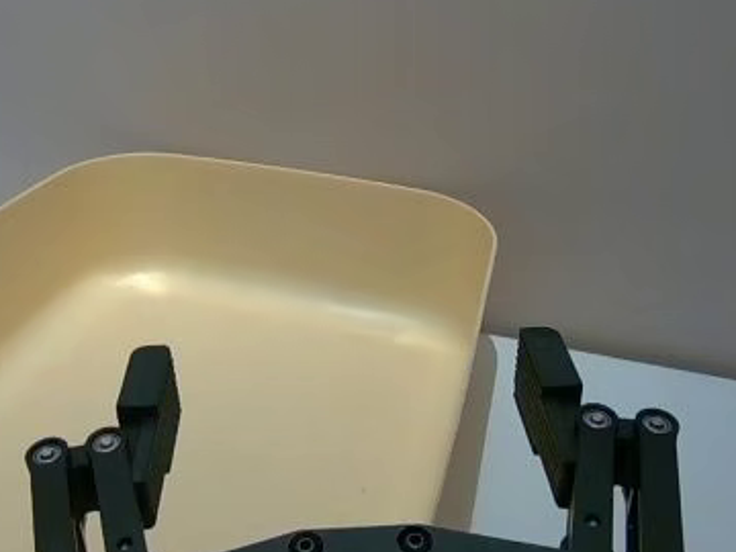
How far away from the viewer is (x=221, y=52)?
42.0cm

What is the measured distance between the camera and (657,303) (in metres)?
0.43

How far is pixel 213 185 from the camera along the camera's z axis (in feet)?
1.51

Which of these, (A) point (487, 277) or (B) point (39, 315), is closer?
(A) point (487, 277)

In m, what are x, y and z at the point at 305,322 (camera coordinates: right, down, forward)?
(-0.035, 0.025, 0.457)

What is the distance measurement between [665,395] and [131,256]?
30.8cm

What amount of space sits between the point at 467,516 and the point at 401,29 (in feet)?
0.74

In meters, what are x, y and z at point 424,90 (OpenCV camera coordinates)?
(0.028, -0.094, 0.401)

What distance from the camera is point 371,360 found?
1.419 feet

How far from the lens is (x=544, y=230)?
42.5cm

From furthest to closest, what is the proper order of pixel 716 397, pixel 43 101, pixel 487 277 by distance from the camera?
1. pixel 43 101
2. pixel 716 397
3. pixel 487 277

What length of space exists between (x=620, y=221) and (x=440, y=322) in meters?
0.11

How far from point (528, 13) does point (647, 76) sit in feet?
0.20

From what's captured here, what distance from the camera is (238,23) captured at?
408 millimetres

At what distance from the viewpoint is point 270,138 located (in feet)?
1.45

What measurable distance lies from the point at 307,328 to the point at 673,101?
0.728 feet

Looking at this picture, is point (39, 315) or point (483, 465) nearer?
point (483, 465)

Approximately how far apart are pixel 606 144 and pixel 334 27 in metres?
0.14

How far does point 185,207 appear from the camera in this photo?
1.546 feet

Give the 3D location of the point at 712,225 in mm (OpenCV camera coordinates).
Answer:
(166, -25, 396)

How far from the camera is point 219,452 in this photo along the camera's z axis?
377 mm

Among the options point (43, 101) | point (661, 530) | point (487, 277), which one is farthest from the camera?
point (43, 101)

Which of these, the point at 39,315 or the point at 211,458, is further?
the point at 39,315
